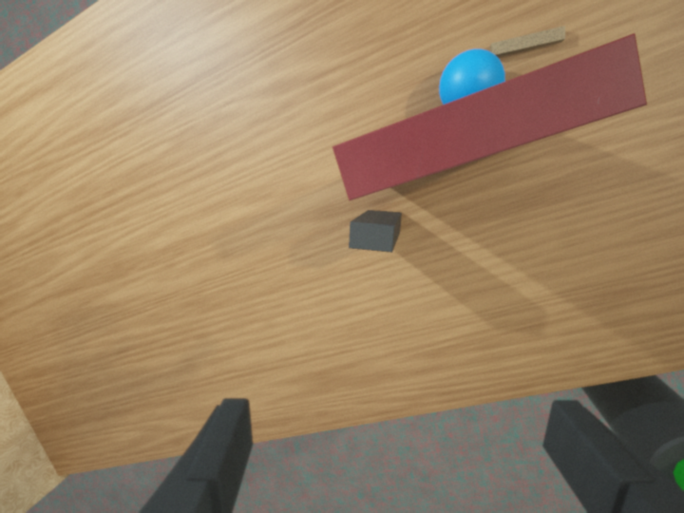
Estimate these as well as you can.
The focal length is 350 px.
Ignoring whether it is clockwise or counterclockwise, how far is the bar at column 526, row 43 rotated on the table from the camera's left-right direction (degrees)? 9
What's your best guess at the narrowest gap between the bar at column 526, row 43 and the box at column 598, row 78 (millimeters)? 55
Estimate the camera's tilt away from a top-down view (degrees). 19
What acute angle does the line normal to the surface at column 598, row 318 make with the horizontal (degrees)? 90
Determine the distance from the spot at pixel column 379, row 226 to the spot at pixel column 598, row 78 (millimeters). 172
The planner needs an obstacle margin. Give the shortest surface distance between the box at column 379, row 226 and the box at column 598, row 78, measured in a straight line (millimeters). 27
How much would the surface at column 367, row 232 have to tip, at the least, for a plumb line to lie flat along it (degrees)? 90
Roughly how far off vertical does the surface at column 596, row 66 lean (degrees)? 90
